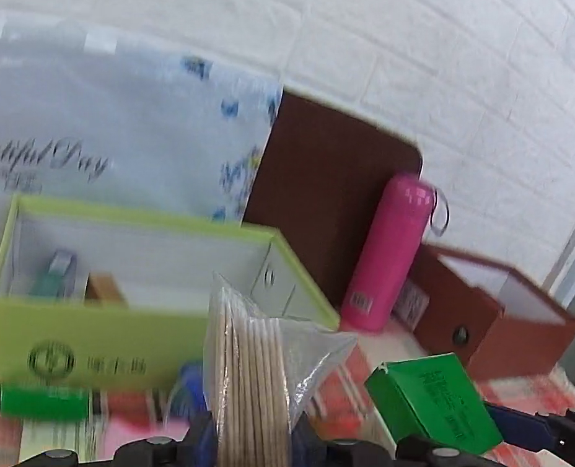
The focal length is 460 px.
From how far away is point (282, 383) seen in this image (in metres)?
0.141

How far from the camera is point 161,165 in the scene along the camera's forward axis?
17.43 inches

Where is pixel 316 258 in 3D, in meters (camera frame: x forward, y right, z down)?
(0.572, 0.036, 0.031)

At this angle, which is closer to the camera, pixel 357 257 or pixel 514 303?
pixel 357 257

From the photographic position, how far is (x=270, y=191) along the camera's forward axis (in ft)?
1.659

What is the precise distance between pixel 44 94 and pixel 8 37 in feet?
0.220

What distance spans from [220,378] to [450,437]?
4.90 inches

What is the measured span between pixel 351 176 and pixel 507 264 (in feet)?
1.349

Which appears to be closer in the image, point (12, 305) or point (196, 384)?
point (12, 305)

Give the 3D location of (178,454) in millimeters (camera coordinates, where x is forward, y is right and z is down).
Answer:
(94, -25, 50)

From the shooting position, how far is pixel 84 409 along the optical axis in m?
0.262

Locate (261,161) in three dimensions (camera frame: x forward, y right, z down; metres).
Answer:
(0.486, -0.027, -0.076)

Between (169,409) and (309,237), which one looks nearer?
(169,409)

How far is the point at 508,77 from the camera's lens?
58.5cm

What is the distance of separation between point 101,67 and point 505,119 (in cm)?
54.2

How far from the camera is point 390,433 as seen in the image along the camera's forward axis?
20.9 centimetres

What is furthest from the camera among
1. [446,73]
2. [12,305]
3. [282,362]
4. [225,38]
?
[446,73]

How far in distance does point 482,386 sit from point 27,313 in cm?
54.5

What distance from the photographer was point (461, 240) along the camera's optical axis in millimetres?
699

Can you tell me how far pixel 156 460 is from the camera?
8.9 cm

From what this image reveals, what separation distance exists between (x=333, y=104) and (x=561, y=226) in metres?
0.570

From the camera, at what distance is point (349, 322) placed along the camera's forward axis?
571 mm

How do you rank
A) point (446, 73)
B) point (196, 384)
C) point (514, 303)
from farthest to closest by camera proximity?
point (514, 303) > point (446, 73) > point (196, 384)
